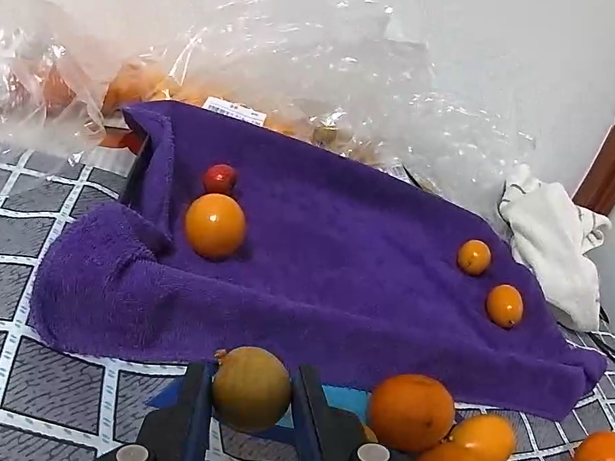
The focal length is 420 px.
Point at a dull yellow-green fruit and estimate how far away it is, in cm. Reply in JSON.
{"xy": [250, 387], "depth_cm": 11.0}
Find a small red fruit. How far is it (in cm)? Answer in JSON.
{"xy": [221, 177], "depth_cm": 26.7}
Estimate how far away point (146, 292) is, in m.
0.154
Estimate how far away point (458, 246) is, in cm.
36.3
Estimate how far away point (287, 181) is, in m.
0.333
